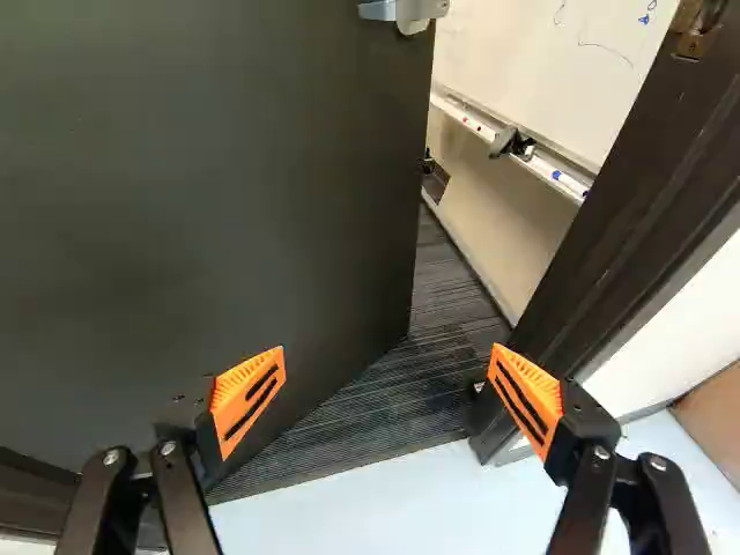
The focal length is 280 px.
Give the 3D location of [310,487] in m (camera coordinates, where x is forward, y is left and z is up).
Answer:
(0.813, 0.209, -0.593)

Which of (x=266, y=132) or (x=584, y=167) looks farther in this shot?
(x=584, y=167)

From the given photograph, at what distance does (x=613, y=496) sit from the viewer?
99mm

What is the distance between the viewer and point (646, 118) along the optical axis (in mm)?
263

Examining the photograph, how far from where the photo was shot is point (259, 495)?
31.48 inches

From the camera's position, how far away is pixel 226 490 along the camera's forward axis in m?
0.806

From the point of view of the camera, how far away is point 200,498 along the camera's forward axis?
0.086 metres

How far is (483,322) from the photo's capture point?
48.20 inches

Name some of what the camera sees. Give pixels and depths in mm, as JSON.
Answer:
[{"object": "dark striped floor", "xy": [392, 392], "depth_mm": 1012}, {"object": "whiteboard", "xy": [544, 71], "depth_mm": 732}]

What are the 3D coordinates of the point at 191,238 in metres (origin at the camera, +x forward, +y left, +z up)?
(0.417, 0.289, 0.076)

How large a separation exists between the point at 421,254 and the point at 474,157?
1.820 feet

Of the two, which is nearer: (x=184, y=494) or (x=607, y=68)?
(x=184, y=494)

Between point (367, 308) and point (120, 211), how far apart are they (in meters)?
0.601

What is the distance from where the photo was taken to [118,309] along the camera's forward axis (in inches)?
15.76

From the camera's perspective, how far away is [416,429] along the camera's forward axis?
3.024 feet

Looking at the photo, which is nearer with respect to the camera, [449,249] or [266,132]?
[266,132]

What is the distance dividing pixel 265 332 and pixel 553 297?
56.8 centimetres

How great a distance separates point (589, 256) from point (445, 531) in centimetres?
80.8
